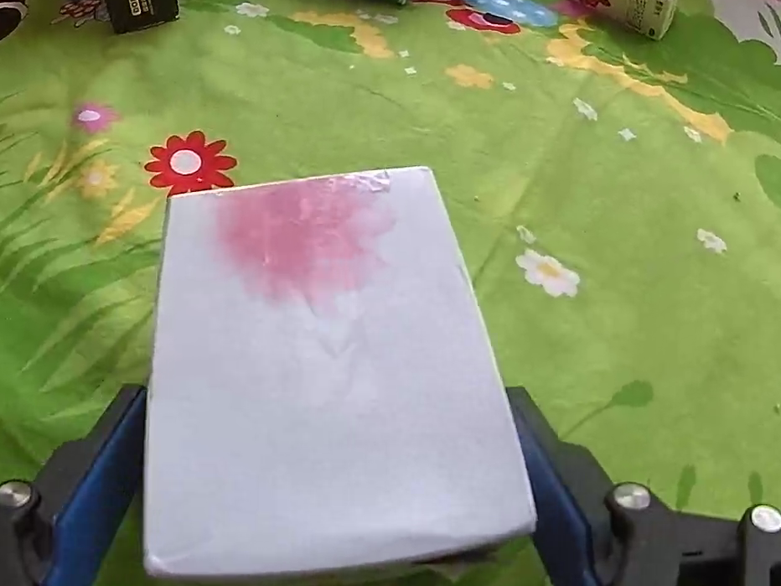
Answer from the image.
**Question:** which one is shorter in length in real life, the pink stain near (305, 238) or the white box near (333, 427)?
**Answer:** The pink stain.

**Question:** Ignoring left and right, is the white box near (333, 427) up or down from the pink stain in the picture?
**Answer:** Down.

